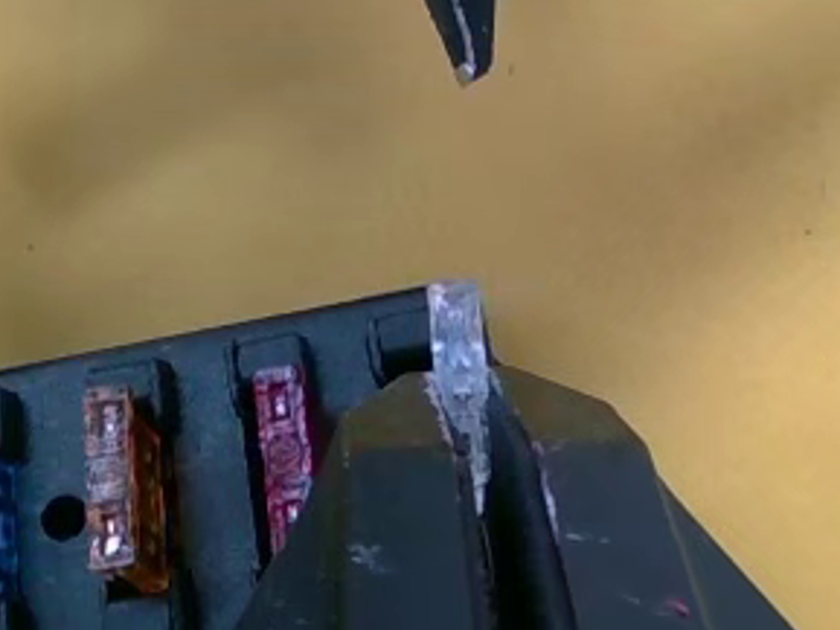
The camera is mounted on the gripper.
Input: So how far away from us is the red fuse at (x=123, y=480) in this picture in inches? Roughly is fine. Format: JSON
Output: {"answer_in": 4}
